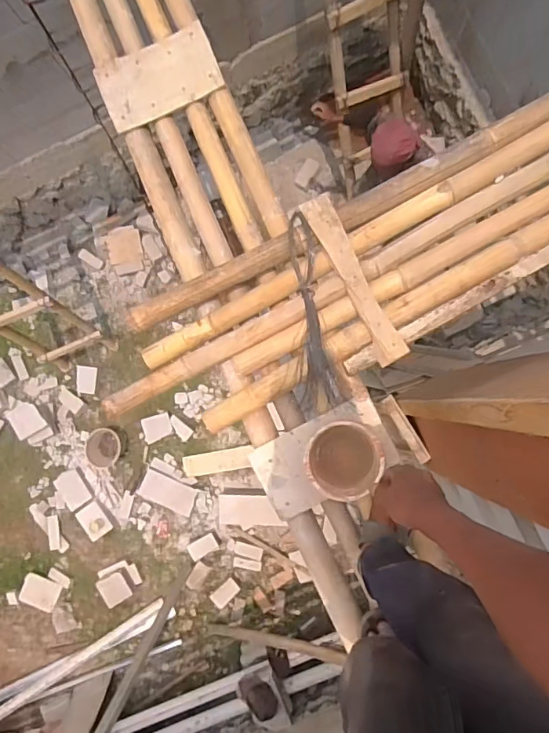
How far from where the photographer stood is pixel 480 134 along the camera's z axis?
3.520ft

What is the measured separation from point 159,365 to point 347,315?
43.6 centimetres

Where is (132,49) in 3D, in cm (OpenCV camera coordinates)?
(-34.8, -77.6, 121.5)

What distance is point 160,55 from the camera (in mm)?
1195

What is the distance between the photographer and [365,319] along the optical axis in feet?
3.544

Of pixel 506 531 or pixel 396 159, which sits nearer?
pixel 506 531

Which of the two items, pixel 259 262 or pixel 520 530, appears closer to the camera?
pixel 259 262

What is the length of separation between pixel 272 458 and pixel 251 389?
0.170 meters

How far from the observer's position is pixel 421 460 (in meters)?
2.026

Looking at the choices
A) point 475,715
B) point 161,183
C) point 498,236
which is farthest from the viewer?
point 161,183

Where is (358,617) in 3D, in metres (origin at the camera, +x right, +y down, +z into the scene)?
(0.189, 0.562, 1.116)

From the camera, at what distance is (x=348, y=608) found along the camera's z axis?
112.6 cm

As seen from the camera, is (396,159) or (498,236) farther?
(396,159)

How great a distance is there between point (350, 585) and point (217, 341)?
63.0cm

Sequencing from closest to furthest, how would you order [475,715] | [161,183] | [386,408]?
[475,715]
[161,183]
[386,408]

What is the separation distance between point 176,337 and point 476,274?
0.681 metres

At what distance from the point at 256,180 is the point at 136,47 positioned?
44.9 cm

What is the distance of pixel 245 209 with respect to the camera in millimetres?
1189

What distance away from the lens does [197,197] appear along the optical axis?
120.8 centimetres

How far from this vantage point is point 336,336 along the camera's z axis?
1.103 meters

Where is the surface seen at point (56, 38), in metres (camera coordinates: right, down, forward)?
(-0.767, -1.156, 1.752)

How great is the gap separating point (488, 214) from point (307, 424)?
1.997 ft

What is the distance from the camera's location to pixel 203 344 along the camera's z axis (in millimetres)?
1143
